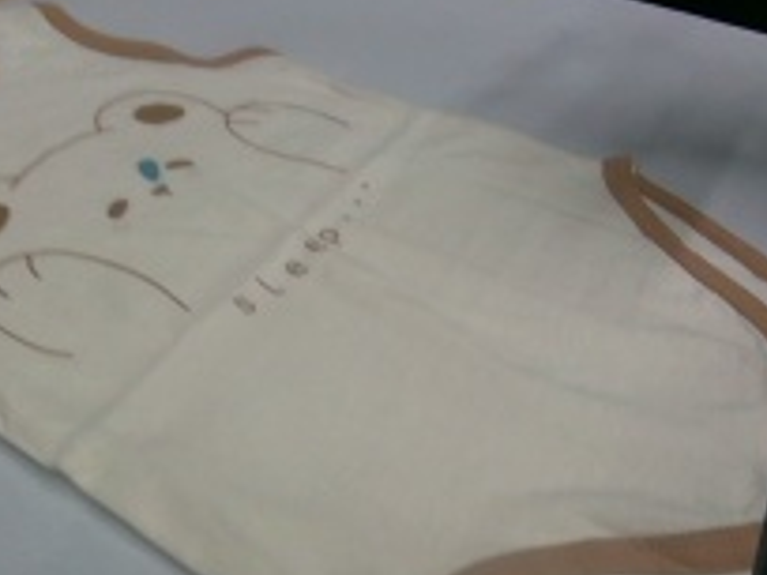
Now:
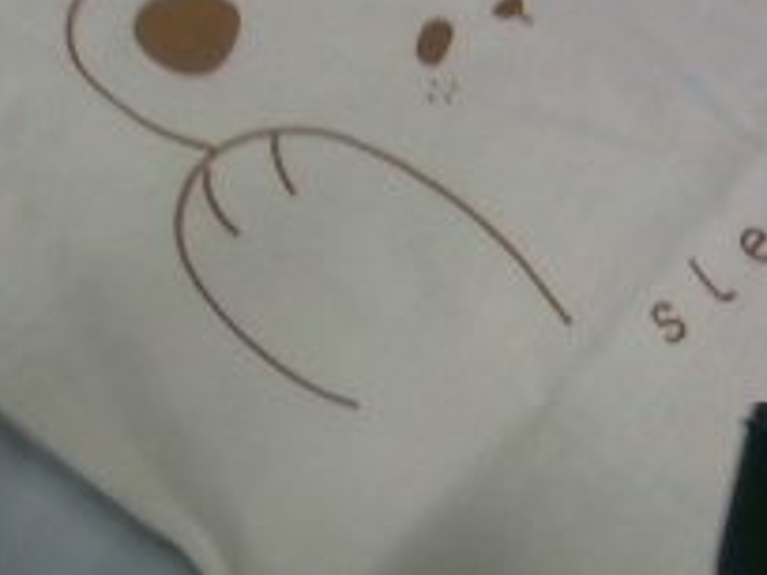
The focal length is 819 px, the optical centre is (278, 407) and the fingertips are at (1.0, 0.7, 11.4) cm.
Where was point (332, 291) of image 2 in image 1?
[59, 312]
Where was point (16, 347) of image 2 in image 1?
out of view
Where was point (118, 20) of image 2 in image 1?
out of view
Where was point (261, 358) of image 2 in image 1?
[19, 342]
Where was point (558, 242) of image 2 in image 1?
[183, 279]
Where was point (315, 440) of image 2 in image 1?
[50, 369]
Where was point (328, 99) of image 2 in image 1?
[59, 238]
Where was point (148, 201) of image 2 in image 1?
out of view
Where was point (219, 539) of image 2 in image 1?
out of view
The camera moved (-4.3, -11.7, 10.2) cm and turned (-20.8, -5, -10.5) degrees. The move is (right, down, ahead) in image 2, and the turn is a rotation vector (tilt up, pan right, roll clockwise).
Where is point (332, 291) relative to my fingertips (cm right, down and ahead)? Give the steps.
In image 1: (59, 312)
Lens distortion: small
With the camera's turn undone = (59, 312) rotated by (20.8, 5, 10.5) degrees = (164, -49)
Disparity in y = -49 - 291 = -340 px
Pixels from centre = -49 - 407 = -456 px
Depth = (focal length * move down - pixels from centre * move ahead) / disparity = (819 * (-11.7) - (-456) * 10.2) / (-340) = (-9582.3 - (-4651.2)) / (-340) = -4931.1 / (-340) = 14.5 cm
Right of the camera = (x - centre x) * depth / focal length = (332 - 278) * 14.5 / 819 = 1.0 cm
Down from the camera = (y - centre y) * depth / focal length = (291 - 407) * 14.5 / 819 = -2.1 cm
Offset = (right, down, depth) - fingertips = (1.0, -2.1, 14.5) - (1.0, 0.7, 11.4) = (0.0, -2.8, 3.1) cm
Between the fingers? no
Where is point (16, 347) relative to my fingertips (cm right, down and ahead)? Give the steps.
In image 1: out of view, so can't triangulate
Depth by eye: about 13.3 cm
Right of the camera = (x - centre x) * depth / focal length = (16 - 278) * 13.3 / 819 = -4.3 cm
Down from the camera = (y - centre y) * depth / focal length = (347 - 407) * 13.3 / 819 = -1.0 cm
Offset = (right, down, depth) - fingertips = (-4.3, -1.0, 13.3) - (1.0, 0.7, 11.4) = (-5.3, -1.7, 1.9) cm
Between the fingers? no
